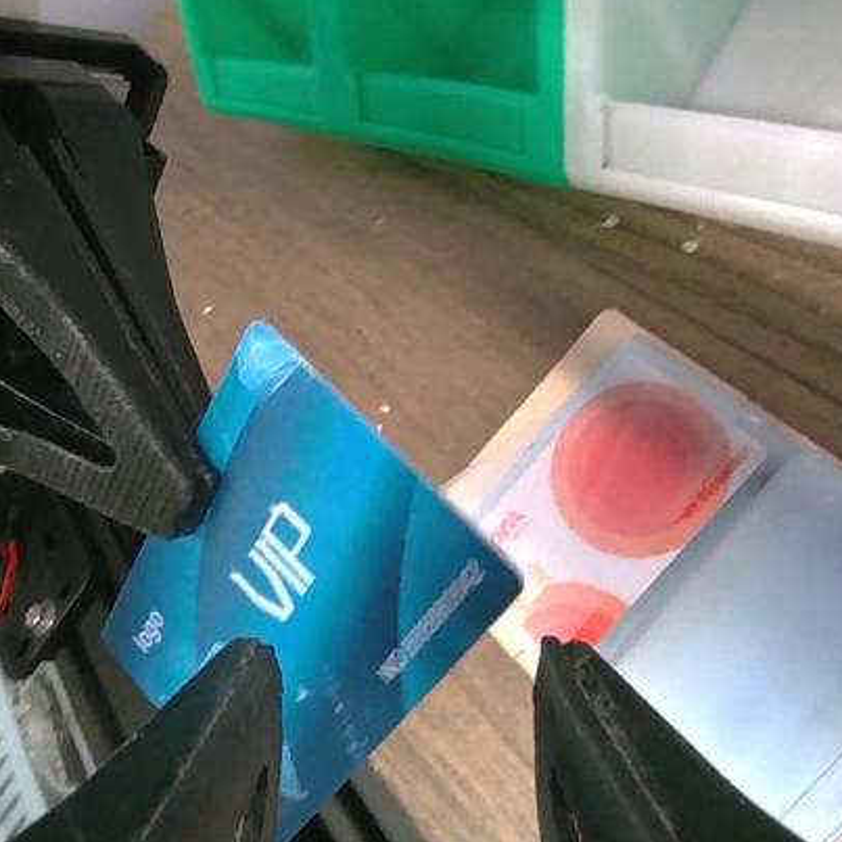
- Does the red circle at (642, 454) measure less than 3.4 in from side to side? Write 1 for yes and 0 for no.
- 1
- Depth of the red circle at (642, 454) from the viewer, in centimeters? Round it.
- 24 cm or so.
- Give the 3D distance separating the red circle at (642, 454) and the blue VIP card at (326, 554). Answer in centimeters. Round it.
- Somewhere around 15 cm.
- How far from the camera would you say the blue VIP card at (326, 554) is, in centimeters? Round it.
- 12 cm, roughly.
